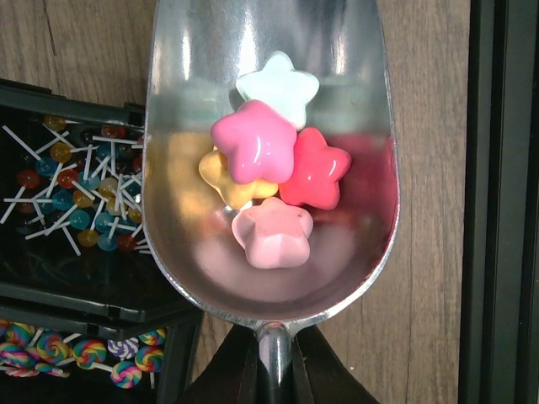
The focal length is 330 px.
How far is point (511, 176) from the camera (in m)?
0.248
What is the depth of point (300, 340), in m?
0.073
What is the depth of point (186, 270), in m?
0.078
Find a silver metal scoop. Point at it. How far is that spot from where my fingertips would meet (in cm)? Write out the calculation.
Where the fingertips would meet: at (275, 325), depth: about 9.5 cm
Silver metal scoop: at (210, 42), depth: about 9.7 cm
Forward = object depth - fingertip depth = 9.7 - 9.5 = 0.2 cm
Right of the fingertips: about -1.9 cm
Down from the fingertips: about -8.3 cm
Distance = sqrt(forward^2 + right^2 + down^2) = sqrt(0.2^2 + (-1.9)^2 + (-8.3)^2) = 8.5 cm
